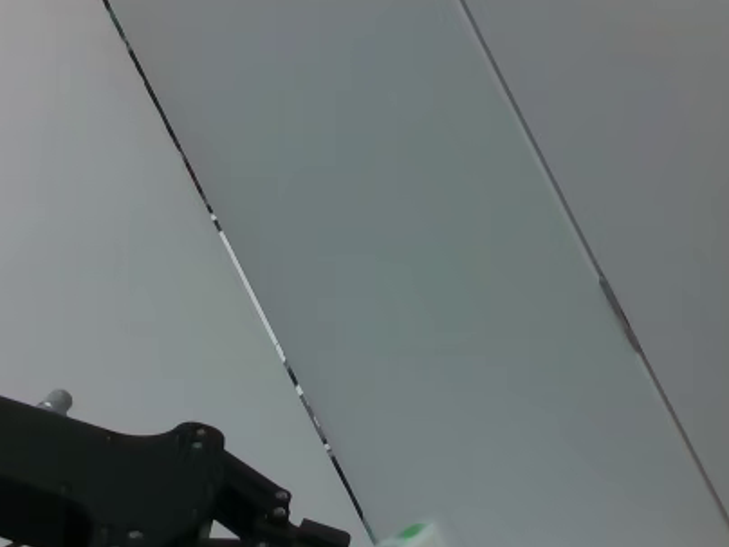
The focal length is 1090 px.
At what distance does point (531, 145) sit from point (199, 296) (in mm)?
402

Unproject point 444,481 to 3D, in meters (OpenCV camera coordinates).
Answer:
(0.061, 0.158, 0.827)

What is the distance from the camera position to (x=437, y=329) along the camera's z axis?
0.764m

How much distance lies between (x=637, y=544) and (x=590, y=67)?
0.302 m

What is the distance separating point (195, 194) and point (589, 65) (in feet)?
1.545

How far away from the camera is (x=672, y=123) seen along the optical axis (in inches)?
21.51

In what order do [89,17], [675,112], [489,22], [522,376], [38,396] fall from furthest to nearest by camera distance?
1. [89,17]
2. [38,396]
3. [522,376]
4. [489,22]
5. [675,112]

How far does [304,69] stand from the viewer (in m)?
0.779

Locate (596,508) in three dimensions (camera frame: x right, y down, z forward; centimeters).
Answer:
(14.9, 15.1, 69.8)

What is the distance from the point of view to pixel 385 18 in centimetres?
69.1

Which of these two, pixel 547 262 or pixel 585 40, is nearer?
pixel 585 40

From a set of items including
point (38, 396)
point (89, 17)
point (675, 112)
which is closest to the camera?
point (675, 112)

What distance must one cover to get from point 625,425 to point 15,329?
48.1 cm

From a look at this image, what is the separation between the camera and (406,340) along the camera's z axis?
0.798 metres

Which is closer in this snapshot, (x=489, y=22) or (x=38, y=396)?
(x=489, y=22)

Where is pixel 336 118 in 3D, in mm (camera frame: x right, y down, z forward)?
(-20, -109, 769)

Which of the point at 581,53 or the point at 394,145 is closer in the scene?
the point at 581,53

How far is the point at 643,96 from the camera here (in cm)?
55.5

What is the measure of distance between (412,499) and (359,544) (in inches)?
3.77

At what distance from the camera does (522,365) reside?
2.319ft

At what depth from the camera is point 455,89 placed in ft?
2.175

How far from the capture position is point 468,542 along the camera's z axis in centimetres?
83.2

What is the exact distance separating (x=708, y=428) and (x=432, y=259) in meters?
0.222
